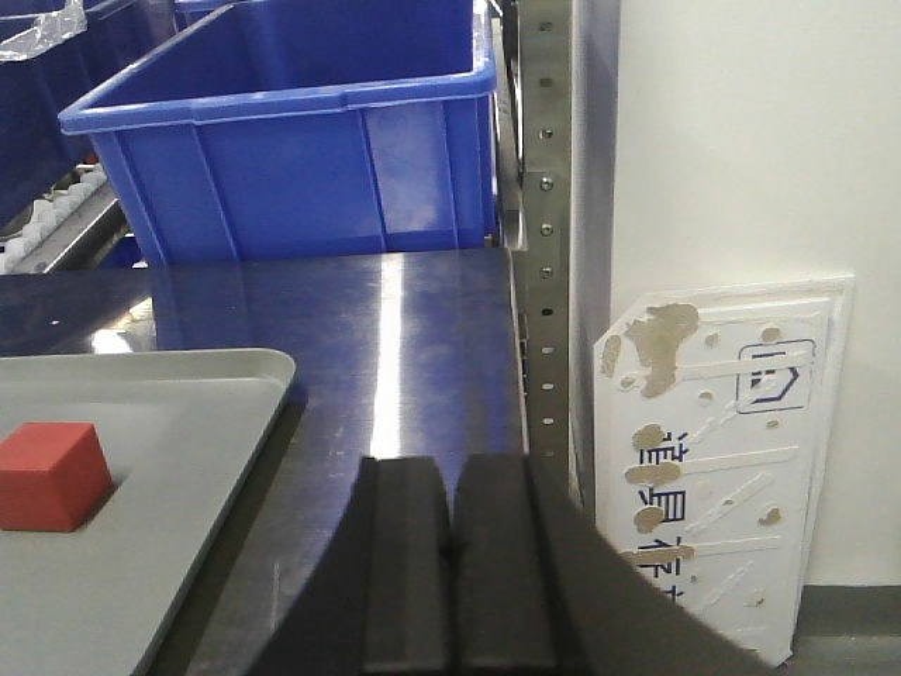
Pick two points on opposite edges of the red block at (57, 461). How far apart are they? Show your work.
Actual size ≈ 4.9 cm
Edge pixels: (57, 421), (57, 531)
Size in pixels = 531 - 421 = 110 px
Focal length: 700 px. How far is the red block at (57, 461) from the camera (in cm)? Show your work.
Depth = focal length × actual size / size in pixels = 700 × 4.9 / 110 = 31.2 cm
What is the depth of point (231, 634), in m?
0.267
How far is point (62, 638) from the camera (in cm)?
26.9
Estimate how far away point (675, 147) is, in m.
0.737
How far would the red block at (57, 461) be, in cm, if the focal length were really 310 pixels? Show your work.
Depth = focal length × actual size / size in pixels = 310 × 4.9 / 110 = 13.8 cm
